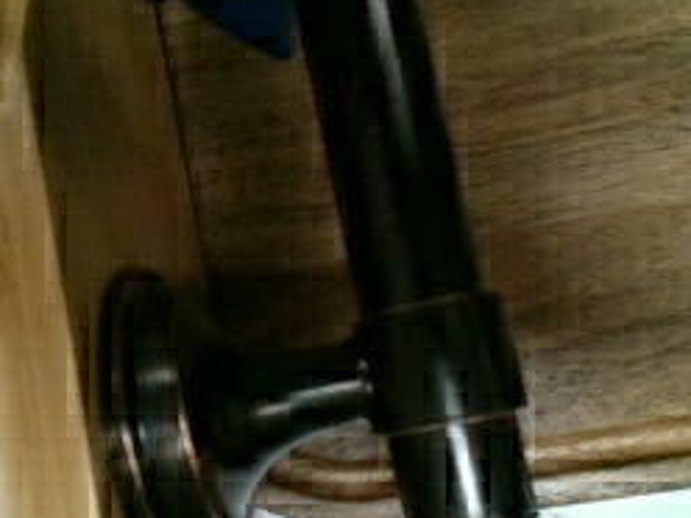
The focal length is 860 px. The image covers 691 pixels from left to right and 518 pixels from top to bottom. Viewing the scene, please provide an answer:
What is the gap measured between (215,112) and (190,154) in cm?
1.3

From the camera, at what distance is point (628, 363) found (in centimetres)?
20.4

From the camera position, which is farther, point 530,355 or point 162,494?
point 530,355

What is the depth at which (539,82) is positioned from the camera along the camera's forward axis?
0.701 feet

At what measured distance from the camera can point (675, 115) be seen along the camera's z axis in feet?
0.69

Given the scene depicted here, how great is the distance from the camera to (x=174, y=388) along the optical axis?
0.14m

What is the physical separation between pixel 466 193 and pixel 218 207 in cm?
6.2

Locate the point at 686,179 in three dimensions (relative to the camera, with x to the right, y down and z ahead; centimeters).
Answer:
(8.1, -1.9, 20.7)

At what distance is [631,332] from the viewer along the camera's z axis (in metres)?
0.20

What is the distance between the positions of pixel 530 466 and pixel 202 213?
10.2 cm

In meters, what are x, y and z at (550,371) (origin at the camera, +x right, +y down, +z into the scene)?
(0.049, 0.027, 0.206)

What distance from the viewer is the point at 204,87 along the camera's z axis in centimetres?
22.2

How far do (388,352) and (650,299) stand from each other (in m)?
0.09

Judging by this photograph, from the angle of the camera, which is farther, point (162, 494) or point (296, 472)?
point (296, 472)

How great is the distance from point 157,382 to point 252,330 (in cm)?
7.3

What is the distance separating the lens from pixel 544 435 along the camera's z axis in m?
0.20

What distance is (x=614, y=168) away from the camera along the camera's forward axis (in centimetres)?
20.9

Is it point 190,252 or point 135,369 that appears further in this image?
point 190,252

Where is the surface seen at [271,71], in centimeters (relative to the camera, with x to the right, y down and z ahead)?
(-1.9, -4.8, 22.1)

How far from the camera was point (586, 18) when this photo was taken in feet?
0.70

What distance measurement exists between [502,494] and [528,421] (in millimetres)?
73
